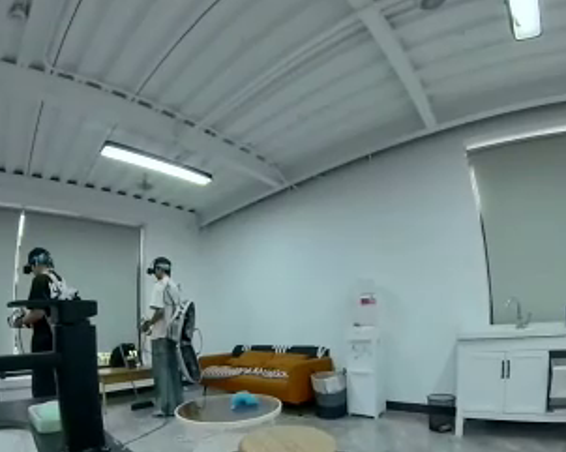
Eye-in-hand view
Guess how far pixel (87, 280) is from the lens. Use metres. Format: JSON
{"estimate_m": 3.57}
Of pixel (90, 220) and pixel (478, 353), which sits deeper in the scene? Format: JSON
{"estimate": "pixel (90, 220)"}
Is it pixel (300, 94) or pixel (379, 218) that's farther from the camera? Format: JSON
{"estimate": "pixel (379, 218)"}
From the camera, how far is pixel (253, 391)? Use metres. Format: JSON
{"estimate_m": 2.70}
How far back from the lens is pixel (137, 104)? Use metres. Format: JSON
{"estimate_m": 2.52}
Tell me the distance between pixel (478, 353) and pixel (300, 94). Use metres. Format: JSON
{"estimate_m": 2.59}
How far is pixel (137, 104) away from pixel (379, 218)? Use metres. Format: JSON
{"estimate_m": 2.62}
